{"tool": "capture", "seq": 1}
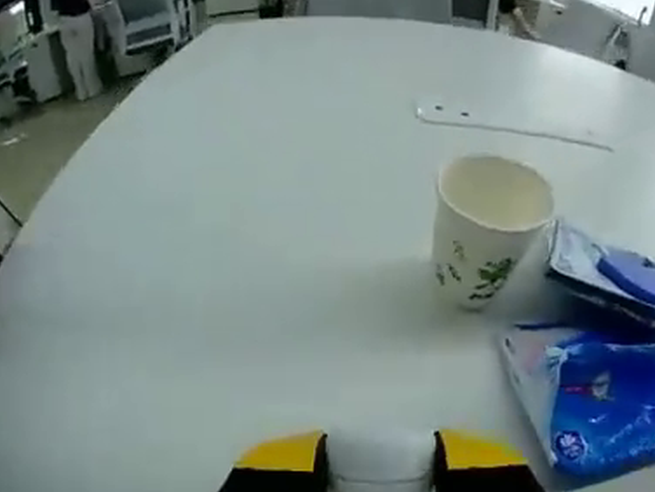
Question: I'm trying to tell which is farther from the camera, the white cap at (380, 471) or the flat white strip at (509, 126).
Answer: the flat white strip

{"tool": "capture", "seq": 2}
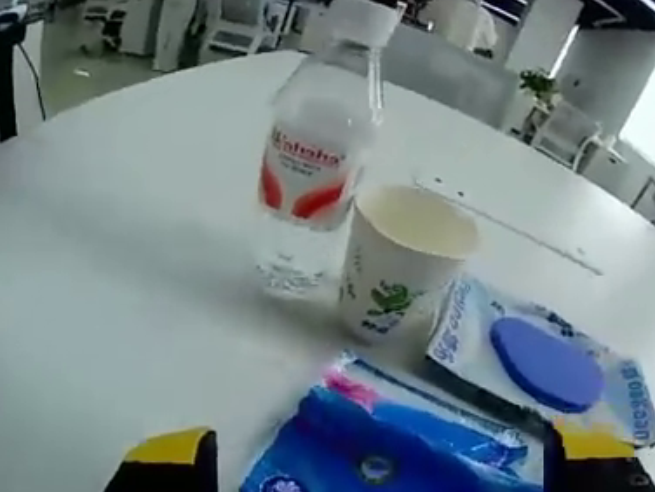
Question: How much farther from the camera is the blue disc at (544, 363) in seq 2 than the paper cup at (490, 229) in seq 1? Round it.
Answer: 3 inches

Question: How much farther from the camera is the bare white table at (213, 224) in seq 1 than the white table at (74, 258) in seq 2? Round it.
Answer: 4 inches

